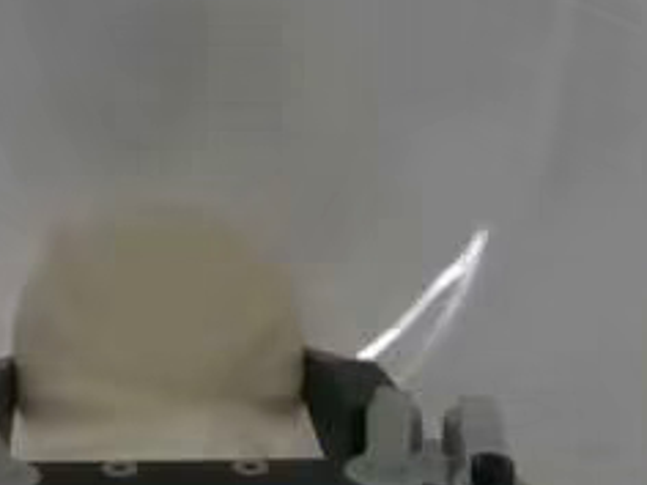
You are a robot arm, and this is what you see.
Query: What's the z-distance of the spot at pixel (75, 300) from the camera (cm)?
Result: Approximately 22.4 centimetres.
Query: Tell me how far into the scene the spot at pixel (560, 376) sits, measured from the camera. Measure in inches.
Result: 13.5 inches from the camera.
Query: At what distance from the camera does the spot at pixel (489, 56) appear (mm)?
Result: That's 287 millimetres.
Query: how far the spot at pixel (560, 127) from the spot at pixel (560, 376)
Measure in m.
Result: It comes to 0.089 metres.
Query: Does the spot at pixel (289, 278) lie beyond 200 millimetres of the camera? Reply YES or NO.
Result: YES.
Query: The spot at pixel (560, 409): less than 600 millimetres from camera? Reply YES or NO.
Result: YES.
